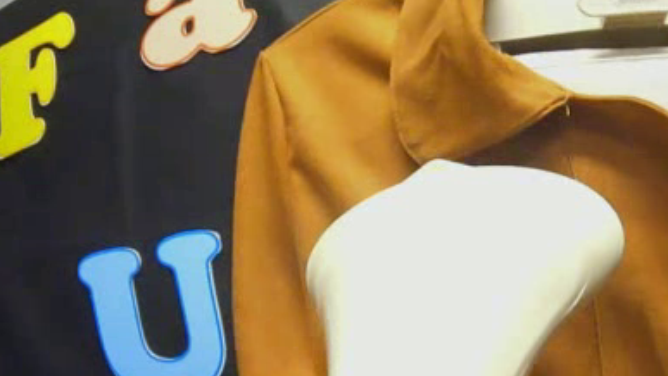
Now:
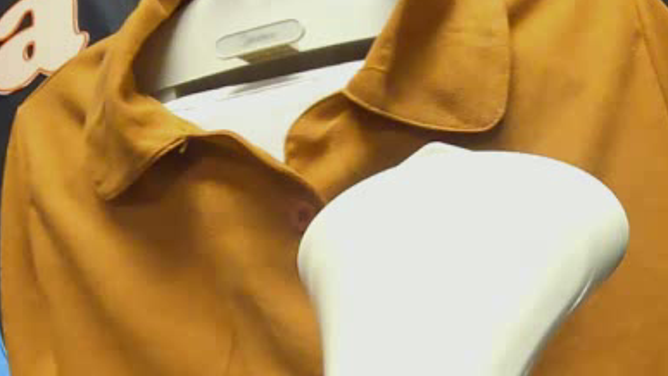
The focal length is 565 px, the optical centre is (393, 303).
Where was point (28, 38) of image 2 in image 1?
[186, 13]
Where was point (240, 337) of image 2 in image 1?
[612, 357]
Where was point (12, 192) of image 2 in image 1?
[259, 153]
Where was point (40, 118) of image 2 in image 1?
[305, 67]
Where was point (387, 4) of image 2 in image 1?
out of view
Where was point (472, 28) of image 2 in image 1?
out of view
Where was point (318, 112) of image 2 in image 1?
out of view
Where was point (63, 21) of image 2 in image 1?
out of view
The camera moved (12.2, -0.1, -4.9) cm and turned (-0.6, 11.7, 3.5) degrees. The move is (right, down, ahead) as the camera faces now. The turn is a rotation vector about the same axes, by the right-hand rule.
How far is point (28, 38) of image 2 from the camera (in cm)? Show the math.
In image 1: (186, 13)
Lens distortion: too large to triangulate
Depth ≈ 76.1 cm
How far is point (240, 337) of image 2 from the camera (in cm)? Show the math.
In image 1: (612, 357)
Lens distortion: too large to triangulate
Depth ≈ 27.9 cm
